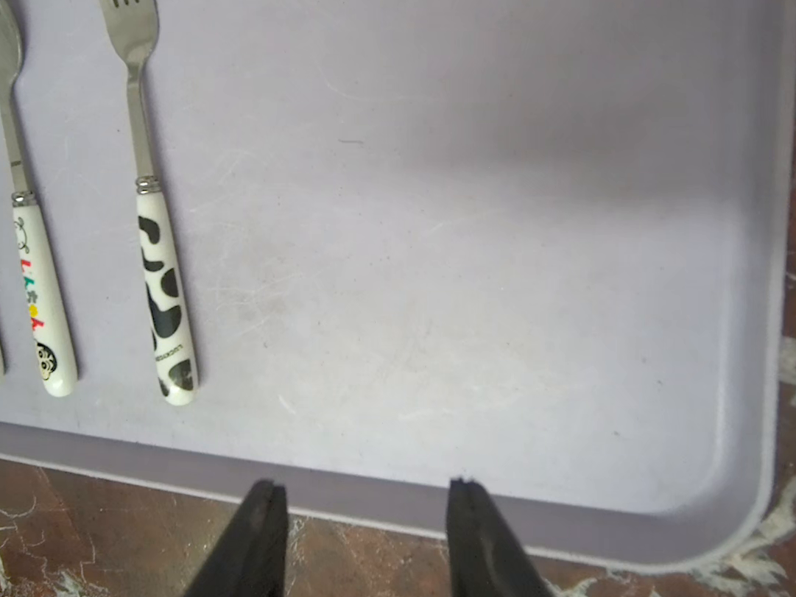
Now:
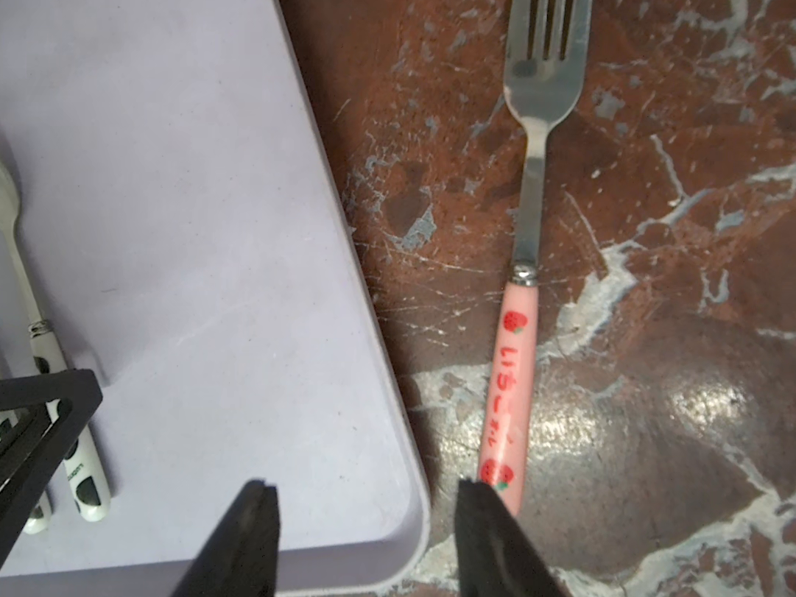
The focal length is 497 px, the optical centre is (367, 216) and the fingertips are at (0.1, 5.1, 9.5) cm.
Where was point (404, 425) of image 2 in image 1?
[751, 395]
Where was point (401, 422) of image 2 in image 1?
[745, 391]
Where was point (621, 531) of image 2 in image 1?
out of view
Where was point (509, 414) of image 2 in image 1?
out of view
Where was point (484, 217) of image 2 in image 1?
out of view
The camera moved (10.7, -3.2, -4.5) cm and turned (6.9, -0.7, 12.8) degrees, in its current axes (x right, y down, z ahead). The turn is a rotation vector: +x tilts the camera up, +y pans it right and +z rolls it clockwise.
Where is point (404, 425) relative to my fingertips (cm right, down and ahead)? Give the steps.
Match in image 1: (751, 395)
Lens distortion: small
With the camera's turn undone = (751, 395) rotated by (-6.9, 0.7, -12.8) degrees = (816, 370)
Shift in x = 816 - 404 = 412 px
Pixels from centre = 816 - 367 = 449 px
Depth = (focal length * move right - pixels from centre * move ahead) / shift = (497 * 10.7 - 449 * (-4.5)) / 412 = (5317.9 - (-2020.5)) / 412 = 7338.4 / 412 = 17.8 cm
Right of the camera: about 1.3 cm
Down from the camera: about 7.0 cm
Offset = (right, down, depth) - fingertips = (1.3, 7.0, 17.8) - (0.1, 5.1, 9.5) = (1.2, 1.9, 8.3) cm
Would closing now pinch that exact spot? no
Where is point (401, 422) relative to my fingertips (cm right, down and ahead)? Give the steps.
Match in image 1: (745, 391)
Lens distortion: small
With the camera's turn undone = (745, 391) rotated by (-6.9, 0.7, -12.8) degrees = (808, 367)
Shift in x = 808 - 401 = 407 px
Pixels from centre = 808 - 367 = 441 px
Depth = (focal length * move right - pixels from centre * move ahead) / shift = (497 * 10.7 - 441 * (-4.5)) / 407 = (5317.9 - (-1984.5)) / 407 = 7302.4 / 407 = 17.9 cm
Right of the camera: about 1.2 cm
Down from the camera: about 7.0 cm
Offset = (right, down, depth) - fingertips = (1.2, 7.0, 17.9) - (0.1, 5.1, 9.5) = (1.1, 1.9, 8.4) cm
Would closing now pinch that exact spot? no
